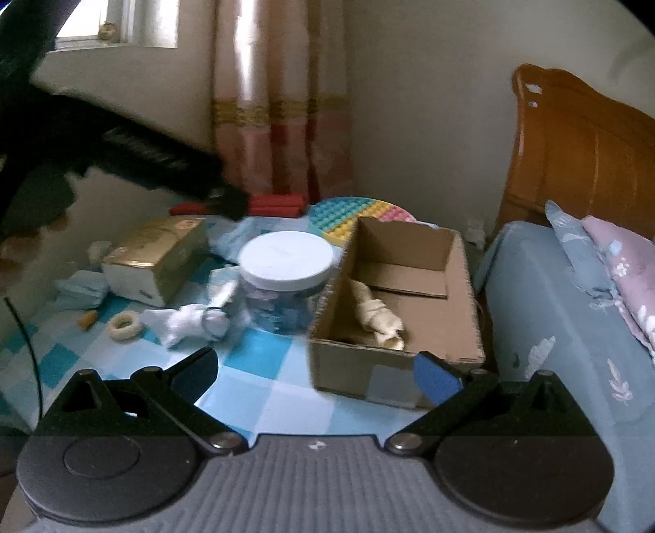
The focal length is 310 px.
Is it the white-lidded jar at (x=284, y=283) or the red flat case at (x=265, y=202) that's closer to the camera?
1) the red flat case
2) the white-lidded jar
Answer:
2
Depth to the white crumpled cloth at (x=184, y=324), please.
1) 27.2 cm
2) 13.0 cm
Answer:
1
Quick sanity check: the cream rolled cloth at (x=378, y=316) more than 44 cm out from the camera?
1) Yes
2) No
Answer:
2
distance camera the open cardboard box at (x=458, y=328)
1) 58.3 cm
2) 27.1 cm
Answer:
2
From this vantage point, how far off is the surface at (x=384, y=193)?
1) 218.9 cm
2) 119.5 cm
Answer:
2
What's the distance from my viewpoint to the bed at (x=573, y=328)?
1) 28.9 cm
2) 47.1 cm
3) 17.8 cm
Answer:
2
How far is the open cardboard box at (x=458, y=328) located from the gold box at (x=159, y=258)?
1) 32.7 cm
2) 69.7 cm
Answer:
1
